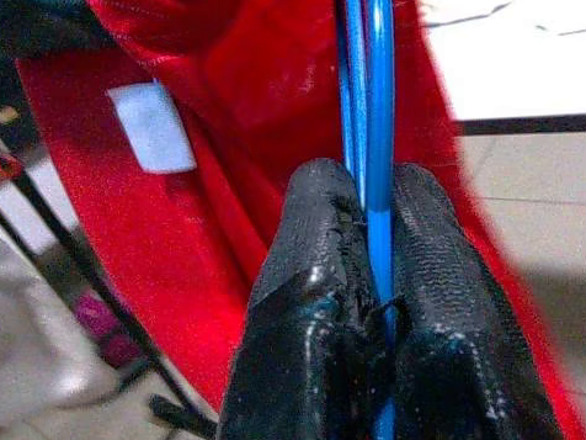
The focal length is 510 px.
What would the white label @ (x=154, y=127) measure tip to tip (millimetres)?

about 28 millimetres

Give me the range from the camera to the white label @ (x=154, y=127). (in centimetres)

about 14.6 centimetres

